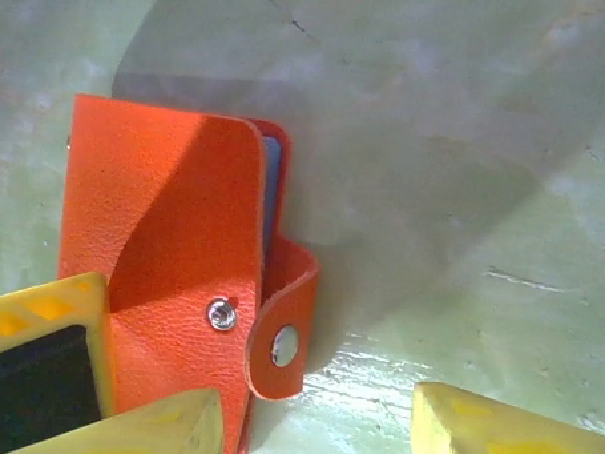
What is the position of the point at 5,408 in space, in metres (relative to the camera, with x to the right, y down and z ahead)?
(-0.056, 0.034, 0.098)

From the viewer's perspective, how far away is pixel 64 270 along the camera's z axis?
15.9 centimetres

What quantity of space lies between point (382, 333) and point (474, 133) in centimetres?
5.5

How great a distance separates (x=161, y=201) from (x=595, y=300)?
10.7 centimetres

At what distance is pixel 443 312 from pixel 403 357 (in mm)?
16

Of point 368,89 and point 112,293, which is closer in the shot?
point 368,89

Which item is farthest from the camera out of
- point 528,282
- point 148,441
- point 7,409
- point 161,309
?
point 161,309

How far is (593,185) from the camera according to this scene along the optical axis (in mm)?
113

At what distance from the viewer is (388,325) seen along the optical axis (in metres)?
0.13

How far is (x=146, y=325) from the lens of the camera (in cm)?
14.6

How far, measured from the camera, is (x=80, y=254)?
6.08 inches

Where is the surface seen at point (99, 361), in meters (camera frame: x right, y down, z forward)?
(-0.047, 0.031, 0.121)

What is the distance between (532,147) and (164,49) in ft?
0.35

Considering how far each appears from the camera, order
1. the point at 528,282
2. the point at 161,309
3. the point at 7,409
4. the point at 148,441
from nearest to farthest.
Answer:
the point at 148,441 < the point at 7,409 < the point at 528,282 < the point at 161,309

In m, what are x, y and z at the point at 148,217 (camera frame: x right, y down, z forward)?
(-0.042, -0.003, 0.140)

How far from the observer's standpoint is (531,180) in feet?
0.39

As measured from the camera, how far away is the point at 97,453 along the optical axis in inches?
2.86

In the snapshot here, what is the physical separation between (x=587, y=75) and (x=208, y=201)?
9.2cm

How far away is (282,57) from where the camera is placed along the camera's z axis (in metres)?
0.14

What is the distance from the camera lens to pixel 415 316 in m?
0.13

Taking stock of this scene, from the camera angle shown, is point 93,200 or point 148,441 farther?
point 93,200

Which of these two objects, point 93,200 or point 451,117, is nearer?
point 451,117

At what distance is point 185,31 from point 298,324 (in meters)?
0.09
